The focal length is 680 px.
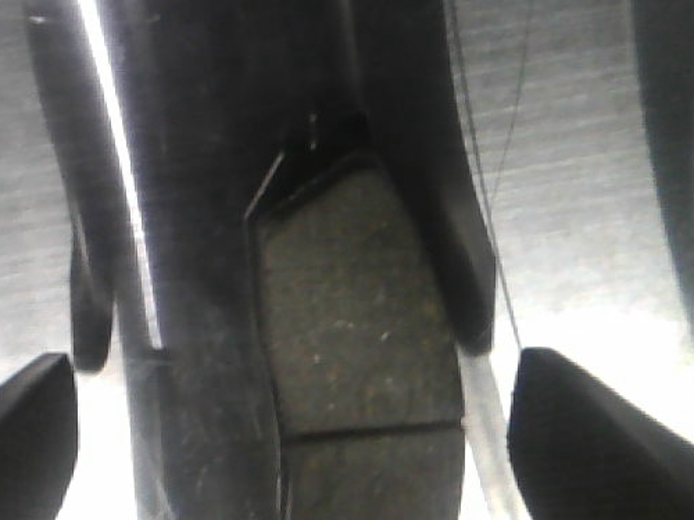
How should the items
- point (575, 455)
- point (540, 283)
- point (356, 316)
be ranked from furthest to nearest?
point (540, 283)
point (356, 316)
point (575, 455)

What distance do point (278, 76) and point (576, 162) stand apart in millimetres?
61

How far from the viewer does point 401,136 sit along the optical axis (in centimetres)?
13.2

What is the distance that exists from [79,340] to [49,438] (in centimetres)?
4.2

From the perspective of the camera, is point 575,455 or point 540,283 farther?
point 540,283

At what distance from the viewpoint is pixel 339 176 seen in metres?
0.12

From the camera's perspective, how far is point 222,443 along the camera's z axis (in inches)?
5.91

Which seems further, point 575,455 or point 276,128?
point 276,128

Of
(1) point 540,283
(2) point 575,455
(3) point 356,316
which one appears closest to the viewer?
(2) point 575,455

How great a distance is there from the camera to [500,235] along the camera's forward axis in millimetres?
143

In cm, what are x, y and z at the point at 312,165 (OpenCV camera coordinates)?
(-0.7, -1.8, 13.1)

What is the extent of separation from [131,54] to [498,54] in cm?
6.9

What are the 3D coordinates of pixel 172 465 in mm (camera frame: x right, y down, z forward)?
(-38, 45, 151)

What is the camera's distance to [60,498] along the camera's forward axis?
0.11 metres

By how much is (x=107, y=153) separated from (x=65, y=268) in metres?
0.03

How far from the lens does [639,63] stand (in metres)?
0.13

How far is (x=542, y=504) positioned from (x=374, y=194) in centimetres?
5.7

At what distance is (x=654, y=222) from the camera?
146mm

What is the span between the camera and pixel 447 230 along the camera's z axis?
0.458 ft

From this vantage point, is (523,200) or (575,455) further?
(523,200)

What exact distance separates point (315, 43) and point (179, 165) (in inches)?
1.37

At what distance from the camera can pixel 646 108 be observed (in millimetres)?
138

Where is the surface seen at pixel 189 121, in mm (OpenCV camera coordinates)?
(-30, -26, 127)
